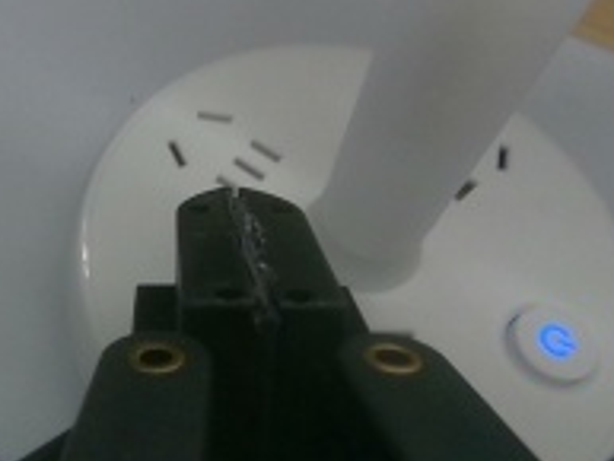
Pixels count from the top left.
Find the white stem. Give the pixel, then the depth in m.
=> (510, 7), 0.09 m
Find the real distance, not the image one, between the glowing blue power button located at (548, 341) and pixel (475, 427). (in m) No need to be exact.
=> 0.08 m
